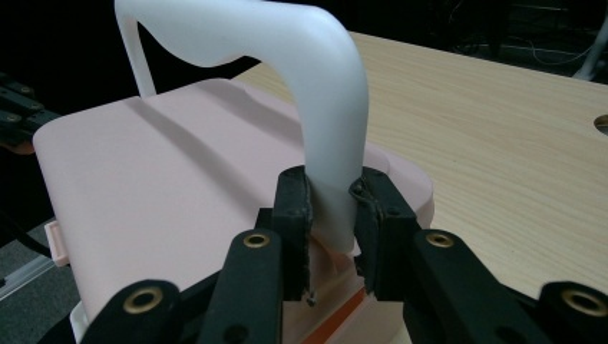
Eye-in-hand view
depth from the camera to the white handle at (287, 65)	8.3 cm
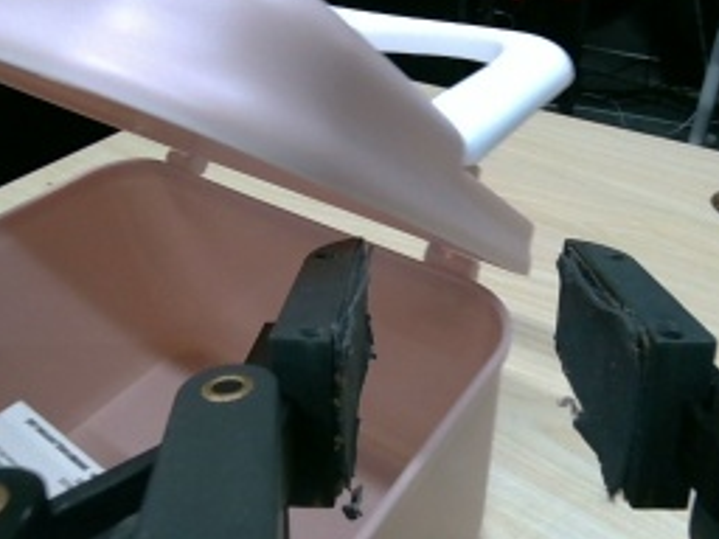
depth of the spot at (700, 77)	183.2 cm
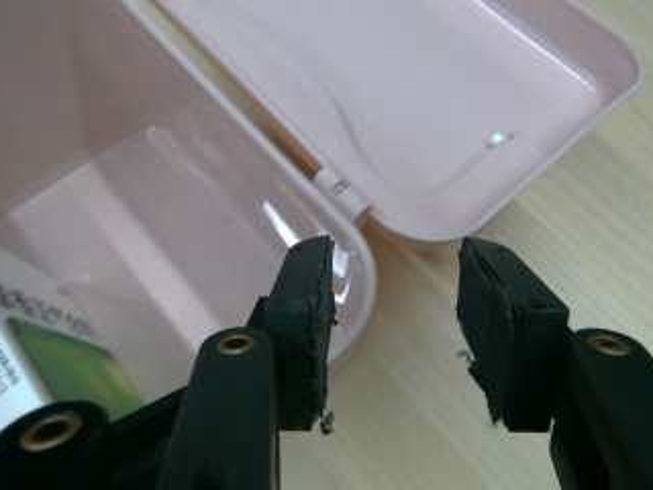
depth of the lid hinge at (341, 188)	13.9 cm
